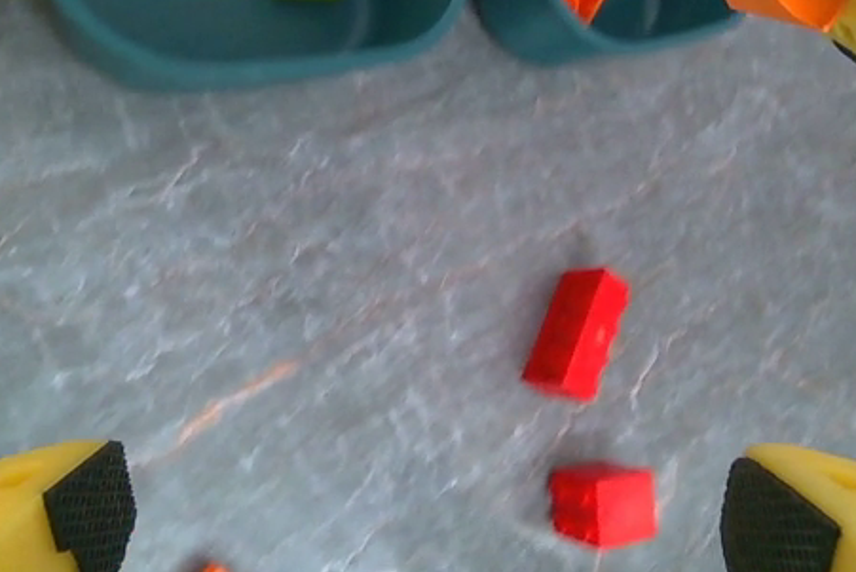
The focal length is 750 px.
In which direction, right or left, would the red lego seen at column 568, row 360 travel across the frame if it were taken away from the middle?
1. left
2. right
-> 2.
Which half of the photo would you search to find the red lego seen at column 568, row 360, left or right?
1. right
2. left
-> 1.
